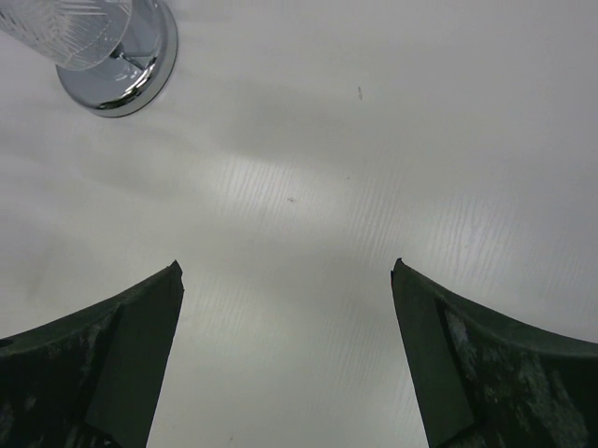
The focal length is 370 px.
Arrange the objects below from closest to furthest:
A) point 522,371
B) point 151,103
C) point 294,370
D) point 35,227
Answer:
1. point 522,371
2. point 294,370
3. point 151,103
4. point 35,227

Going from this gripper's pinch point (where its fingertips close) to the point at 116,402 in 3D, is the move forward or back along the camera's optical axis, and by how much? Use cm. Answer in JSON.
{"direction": "back", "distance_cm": 5.3}

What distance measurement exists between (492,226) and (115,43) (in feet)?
1.21

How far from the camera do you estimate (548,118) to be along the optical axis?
29.3 centimetres

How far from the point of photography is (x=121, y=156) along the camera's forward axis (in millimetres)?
397

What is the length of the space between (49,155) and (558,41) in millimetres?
524

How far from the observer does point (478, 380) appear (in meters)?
0.08

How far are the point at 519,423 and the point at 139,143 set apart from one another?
40.9cm

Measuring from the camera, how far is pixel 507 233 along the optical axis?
11.62 inches

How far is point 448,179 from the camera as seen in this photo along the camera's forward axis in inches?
12.18

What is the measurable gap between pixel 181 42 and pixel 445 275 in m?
0.35

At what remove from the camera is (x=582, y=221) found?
282 millimetres

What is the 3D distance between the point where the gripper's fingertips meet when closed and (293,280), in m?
0.19

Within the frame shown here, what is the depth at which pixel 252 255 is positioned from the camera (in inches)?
13.81

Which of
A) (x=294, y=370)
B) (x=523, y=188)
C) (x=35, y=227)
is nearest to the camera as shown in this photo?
(x=523, y=188)

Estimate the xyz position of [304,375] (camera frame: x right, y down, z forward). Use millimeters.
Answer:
(2, 136, 331)

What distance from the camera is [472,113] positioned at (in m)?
0.31

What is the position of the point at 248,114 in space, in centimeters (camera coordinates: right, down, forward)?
(-5.3, -11.0, 36.1)

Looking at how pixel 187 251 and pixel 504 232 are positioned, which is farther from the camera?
pixel 187 251

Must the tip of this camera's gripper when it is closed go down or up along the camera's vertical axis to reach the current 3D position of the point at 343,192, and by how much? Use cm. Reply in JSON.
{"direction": "up", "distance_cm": 5.0}

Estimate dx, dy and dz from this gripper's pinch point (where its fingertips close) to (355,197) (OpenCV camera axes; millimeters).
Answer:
(54, -45, 180)

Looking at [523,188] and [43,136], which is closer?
[523,188]

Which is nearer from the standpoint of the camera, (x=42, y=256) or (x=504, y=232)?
(x=504, y=232)

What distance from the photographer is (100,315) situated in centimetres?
9.5

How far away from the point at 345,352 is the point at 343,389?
0.03m

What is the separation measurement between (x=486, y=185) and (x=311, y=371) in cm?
22.1

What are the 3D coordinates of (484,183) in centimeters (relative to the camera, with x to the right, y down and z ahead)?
(15.2, -3.5, 30.2)
